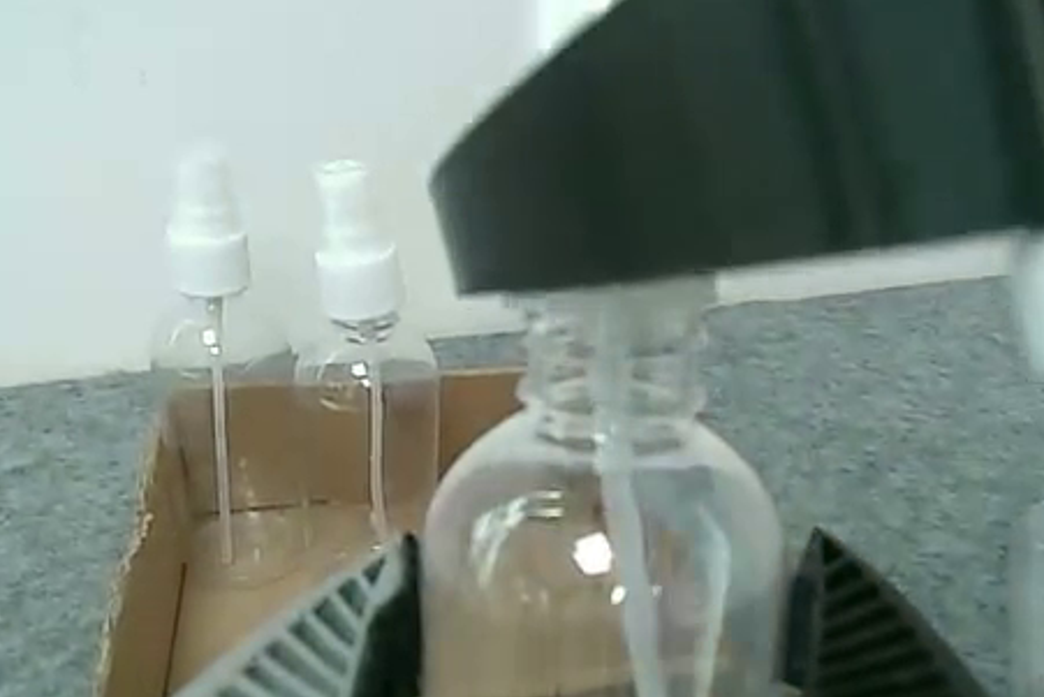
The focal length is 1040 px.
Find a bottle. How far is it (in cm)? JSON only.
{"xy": [605, 580], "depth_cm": 11.5}
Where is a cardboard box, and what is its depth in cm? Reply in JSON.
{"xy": [172, 619], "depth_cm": 32.7}
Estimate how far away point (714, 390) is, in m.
0.480
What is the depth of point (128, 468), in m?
0.402
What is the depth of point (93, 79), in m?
0.437
